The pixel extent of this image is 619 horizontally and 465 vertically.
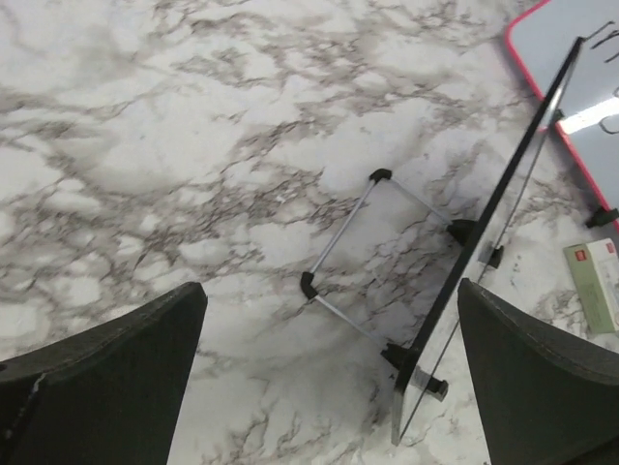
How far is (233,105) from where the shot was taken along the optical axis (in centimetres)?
39.7

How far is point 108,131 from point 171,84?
0.069 metres

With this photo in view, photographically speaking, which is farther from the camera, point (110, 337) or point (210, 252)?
point (210, 252)

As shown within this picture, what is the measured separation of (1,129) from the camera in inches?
12.86

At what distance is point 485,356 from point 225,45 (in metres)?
0.388

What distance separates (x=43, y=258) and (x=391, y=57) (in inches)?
15.75

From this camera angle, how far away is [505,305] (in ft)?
0.376

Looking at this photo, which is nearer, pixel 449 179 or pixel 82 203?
pixel 82 203

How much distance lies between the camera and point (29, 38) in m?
0.351

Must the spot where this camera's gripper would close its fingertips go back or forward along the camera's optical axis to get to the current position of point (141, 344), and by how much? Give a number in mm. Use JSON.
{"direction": "back", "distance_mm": 42}

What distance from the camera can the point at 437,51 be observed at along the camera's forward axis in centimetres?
51.7

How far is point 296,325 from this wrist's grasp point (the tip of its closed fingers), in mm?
222

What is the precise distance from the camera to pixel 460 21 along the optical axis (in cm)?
55.0

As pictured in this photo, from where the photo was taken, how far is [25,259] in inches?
12.18

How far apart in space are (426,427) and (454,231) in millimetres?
197

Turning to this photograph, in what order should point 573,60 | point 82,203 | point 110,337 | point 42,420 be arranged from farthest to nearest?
point 82,203
point 573,60
point 110,337
point 42,420

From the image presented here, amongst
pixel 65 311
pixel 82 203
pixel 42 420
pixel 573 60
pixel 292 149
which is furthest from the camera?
pixel 292 149

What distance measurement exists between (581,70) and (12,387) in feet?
2.105

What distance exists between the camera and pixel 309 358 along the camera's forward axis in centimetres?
35.9

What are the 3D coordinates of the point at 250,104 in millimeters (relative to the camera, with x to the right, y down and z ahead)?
(-55, -121, 403)

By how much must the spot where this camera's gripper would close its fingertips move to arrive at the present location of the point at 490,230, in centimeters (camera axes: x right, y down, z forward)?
(10.2, -2.2, 9.5)

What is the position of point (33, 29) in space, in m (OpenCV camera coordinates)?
(-0.217, -0.160, 0.353)

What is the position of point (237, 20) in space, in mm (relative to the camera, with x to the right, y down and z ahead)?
(-70, -209, 423)

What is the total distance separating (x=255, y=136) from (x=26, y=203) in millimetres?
185

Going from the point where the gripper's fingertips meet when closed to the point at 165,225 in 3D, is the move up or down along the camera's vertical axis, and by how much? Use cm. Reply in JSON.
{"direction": "up", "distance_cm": 2.6}

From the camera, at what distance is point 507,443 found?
100 millimetres

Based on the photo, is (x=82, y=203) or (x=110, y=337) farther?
(x=82, y=203)
